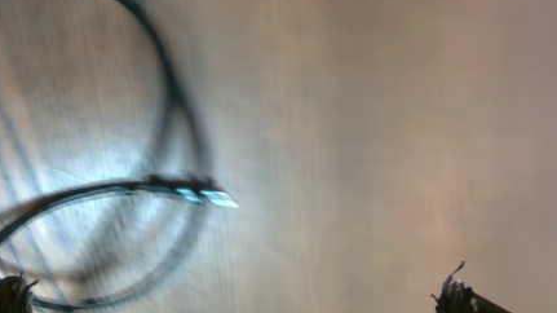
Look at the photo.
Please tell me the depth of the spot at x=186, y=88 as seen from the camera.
Looks like 21.9 cm.
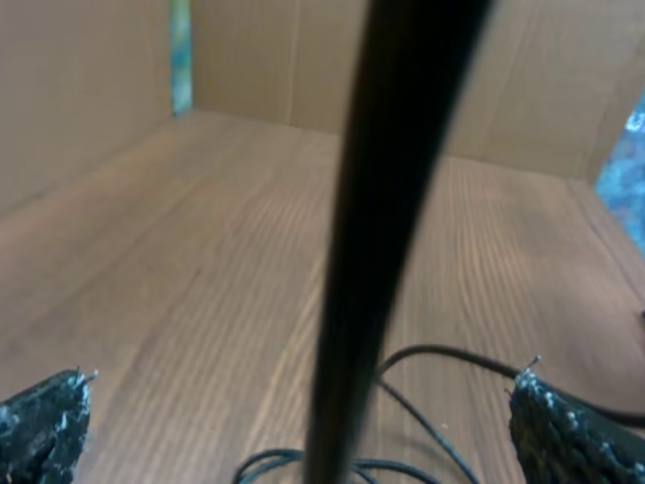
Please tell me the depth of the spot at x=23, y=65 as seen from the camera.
Looks like 49.3 cm.
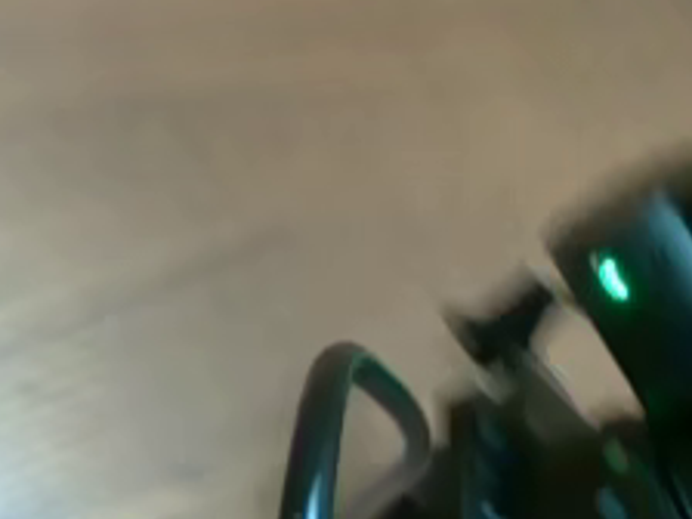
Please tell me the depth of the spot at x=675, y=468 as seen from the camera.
Looks like 30.8 cm.
